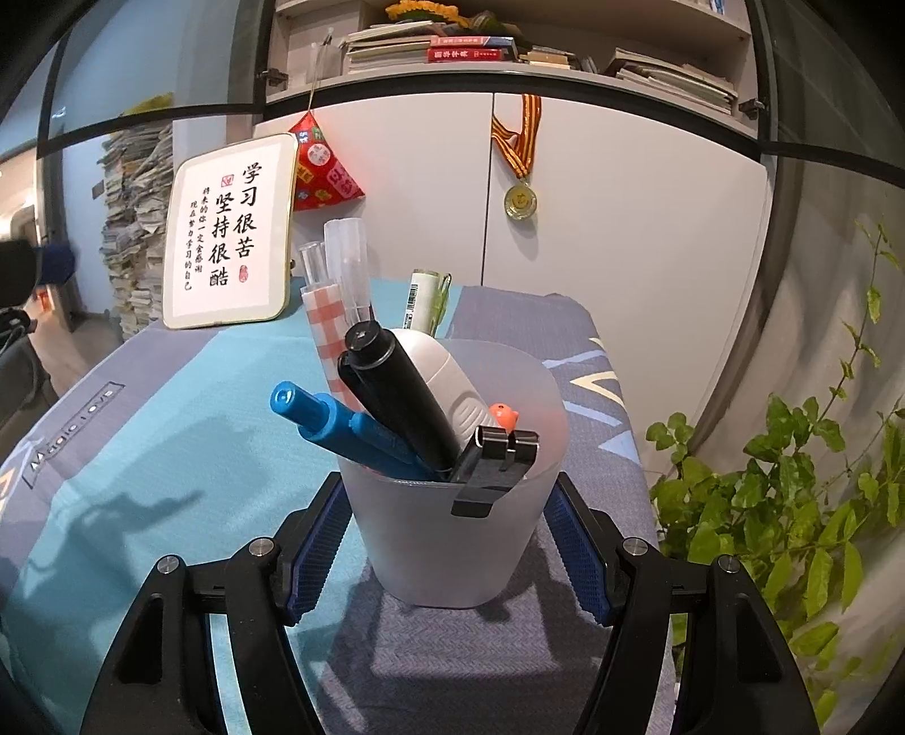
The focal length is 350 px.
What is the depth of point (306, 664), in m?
0.10
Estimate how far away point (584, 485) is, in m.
0.19
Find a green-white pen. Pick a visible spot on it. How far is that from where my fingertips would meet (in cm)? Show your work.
Where the fingertips would meet: pixel (452, 482), depth ≈ 12.9 cm
Green-white pen: pixel (425, 299), depth ≈ 11.8 cm
Forward = object depth - fingertip depth = 11.8 - 12.9 = -1.1 cm
Right of the fingertips ≈ -1.0 cm
Down from the fingertips ≈ -6.6 cm
Distance = √(forward² + right² + down²) = √((-1.1)² + (-1.0)² + (-6.6)²) = 6.8 cm
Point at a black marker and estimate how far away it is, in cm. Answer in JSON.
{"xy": [395, 385], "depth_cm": 6.3}
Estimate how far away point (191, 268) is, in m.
0.33
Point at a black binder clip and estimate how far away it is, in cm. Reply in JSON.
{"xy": [492, 469], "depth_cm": 6.3}
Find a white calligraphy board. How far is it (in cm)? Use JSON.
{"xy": [232, 249], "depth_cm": 33.0}
